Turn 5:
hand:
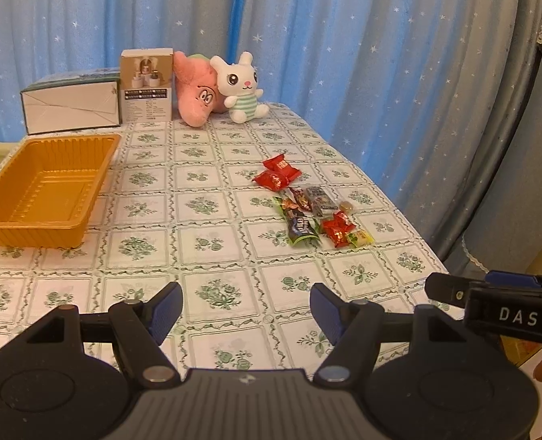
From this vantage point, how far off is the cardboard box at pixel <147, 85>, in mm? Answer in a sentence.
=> The depth of the cardboard box at pixel <147, 85> is 646 mm.
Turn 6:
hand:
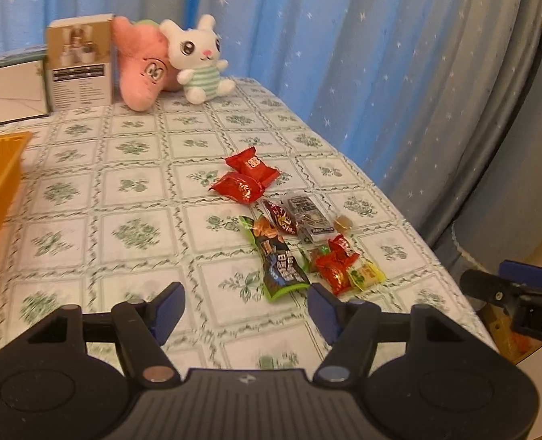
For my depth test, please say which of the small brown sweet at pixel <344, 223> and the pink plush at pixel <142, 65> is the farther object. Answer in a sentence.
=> Of the small brown sweet at pixel <344, 223> and the pink plush at pixel <142, 65>, the one farther from the camera is the pink plush.
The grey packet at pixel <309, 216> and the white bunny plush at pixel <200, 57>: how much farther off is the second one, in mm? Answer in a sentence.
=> Depth-wise, the white bunny plush at pixel <200, 57> exceeds the grey packet at pixel <309, 216> by 155 mm.
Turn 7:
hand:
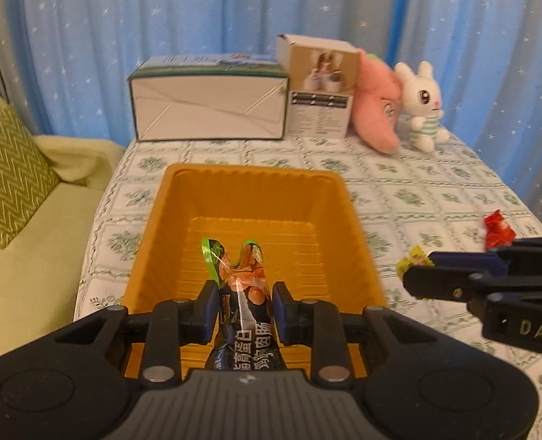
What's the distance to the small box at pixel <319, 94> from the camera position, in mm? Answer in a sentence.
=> The z-distance from the camera to the small box at pixel <319, 94> is 514 mm.
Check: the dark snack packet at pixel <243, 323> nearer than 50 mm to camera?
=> no
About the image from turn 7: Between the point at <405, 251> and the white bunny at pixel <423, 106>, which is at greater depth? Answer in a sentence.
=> From the camera's viewpoint, the farther of the point at <405, 251> and the white bunny at pixel <423, 106> is the white bunny at pixel <423, 106>.
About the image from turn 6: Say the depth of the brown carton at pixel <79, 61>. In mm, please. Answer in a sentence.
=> The estimated depth of the brown carton at pixel <79, 61> from the camera is 426 mm.
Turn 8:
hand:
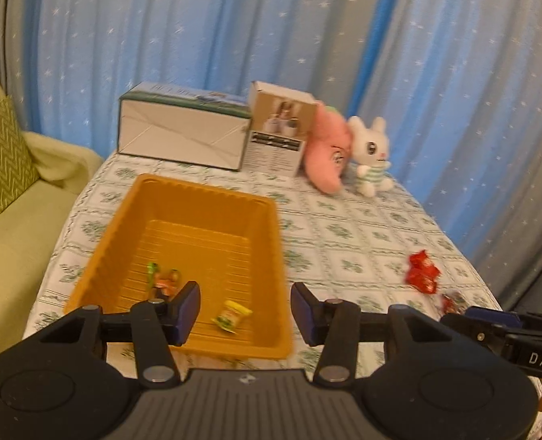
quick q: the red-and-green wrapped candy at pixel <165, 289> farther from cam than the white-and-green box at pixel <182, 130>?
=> no
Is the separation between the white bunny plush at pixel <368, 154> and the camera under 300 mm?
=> no
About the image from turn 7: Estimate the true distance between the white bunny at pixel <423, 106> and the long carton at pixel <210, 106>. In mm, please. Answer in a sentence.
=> The direct distance between the white bunny at pixel <423, 106> and the long carton at pixel <210, 106> works out to 420 mm.
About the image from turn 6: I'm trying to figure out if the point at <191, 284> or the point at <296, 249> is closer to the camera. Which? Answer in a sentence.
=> The point at <191, 284> and the point at <296, 249> differ in depth, and the closer of them is the point at <191, 284>.
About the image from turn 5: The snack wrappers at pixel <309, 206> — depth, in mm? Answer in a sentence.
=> Measured from the camera, the snack wrappers at pixel <309, 206> is 510 mm away.
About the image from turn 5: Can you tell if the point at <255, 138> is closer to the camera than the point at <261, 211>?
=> no
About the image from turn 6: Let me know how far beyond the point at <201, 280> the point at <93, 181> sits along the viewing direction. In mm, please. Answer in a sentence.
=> Relative to the camera, the point at <93, 181> is deeper than the point at <201, 280> by 64 mm.
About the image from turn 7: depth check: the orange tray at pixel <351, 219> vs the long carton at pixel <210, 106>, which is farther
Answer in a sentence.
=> Looking at the orange tray at pixel <351, 219> and the long carton at pixel <210, 106>, the one further back is the long carton.
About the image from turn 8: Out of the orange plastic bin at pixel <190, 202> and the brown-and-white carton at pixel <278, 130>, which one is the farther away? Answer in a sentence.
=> Out of the orange plastic bin at pixel <190, 202> and the brown-and-white carton at pixel <278, 130>, the one further from the camera is the brown-and-white carton.
